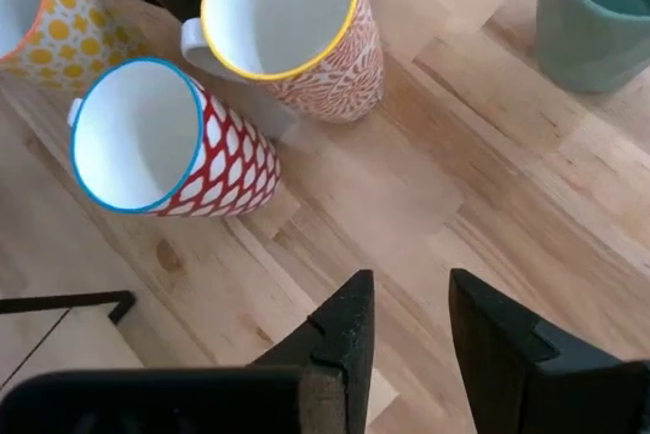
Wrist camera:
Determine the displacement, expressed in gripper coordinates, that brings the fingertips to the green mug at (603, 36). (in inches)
The gripper should go 3.7 inches to the right, 2.8 inches up and 4.1 inches forward.
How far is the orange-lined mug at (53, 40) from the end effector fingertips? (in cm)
Roughly 28.3 centimeters.
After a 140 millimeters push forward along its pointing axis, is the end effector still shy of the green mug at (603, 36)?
no
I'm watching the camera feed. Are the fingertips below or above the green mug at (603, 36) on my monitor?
The fingertips appear below the green mug at (603, 36) in the photo.
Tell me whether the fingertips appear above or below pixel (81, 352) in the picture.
In the picture, the fingertips are above pixel (81, 352).
